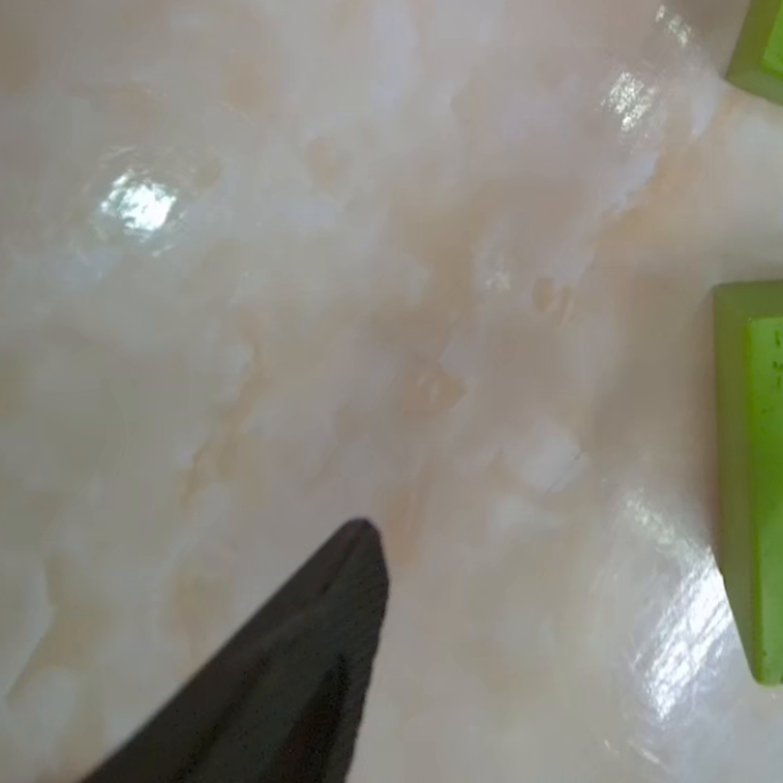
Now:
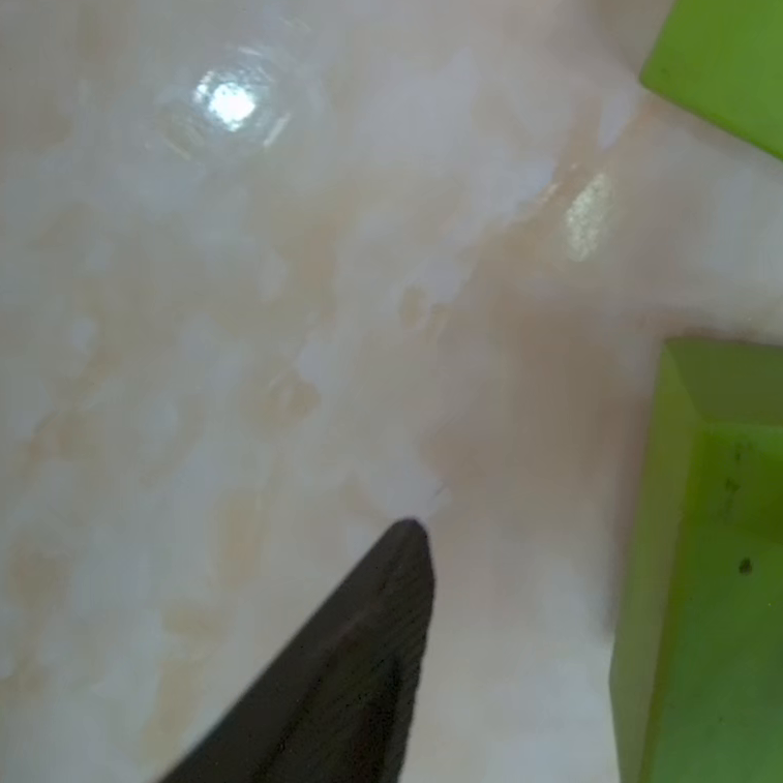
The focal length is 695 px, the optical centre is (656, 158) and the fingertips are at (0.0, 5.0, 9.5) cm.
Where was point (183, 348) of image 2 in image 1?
[336, 358]
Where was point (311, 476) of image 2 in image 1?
[462, 460]
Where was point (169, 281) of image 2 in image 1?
[319, 299]
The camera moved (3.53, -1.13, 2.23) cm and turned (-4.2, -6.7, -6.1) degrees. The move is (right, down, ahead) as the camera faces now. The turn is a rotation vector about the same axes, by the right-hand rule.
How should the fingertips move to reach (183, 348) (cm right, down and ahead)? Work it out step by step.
Match in image 1: (336, 358)
Lens distortion: small
Corrected for the turn = (336, 358) rotated by (4.2, 6.7, 6.1) degrees = (419, 268)
Parallax in x = 419 − 183 = 236 px
Pixels from centre = 419 − 656 = -237 px
Depth = (focal length × move right − pixels from centre × move ahead) / parallax = (695 × 3.53 − (-237) × 2.23) / 236 = (2453.35 − (-528.51)) / 236 = 2981.86 / 236 = 12.6 cm
Right of the camera ≈ -8.6 cm
Down from the camera ≈ 3.2 cm
Offset = (right, down, depth) − fingertips = (-8.6, 3.2, 12.6) − (0.0, 5.0, 9.5) = (-8.6, -1.8, 3.1) cm
Between the fingers? no
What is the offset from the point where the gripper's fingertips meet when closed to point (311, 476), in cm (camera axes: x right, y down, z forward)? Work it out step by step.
Match in image 1: (462, 460)
Lens distortion: small
Corrected for the turn = (462, 460) rotated by (4.2, 6.7, 6.1) degrees = (525, 377)
Parallax in x = 525 − 311 = 214 px
Pixels from centre = 525 − 656 = -131 px
Depth = (focal length × move right − pixels from centre × move ahead) / parallax = (695 × 3.53 − (-131) × 2.23) / 214 = (2453.35 − (-292.13)) / 214 = 2745.48 / 214 = 12.8 cm
Right of the camera ≈ -6.3 cm
Down from the camera ≈ 5.5 cm
Offset = (right, down, depth) − fingertips = (-6.3, 5.5, 12.8) − (0.0, 5.0, 9.5) = (-6.3, 0.5, 3.3) cm
Between the fingers? no
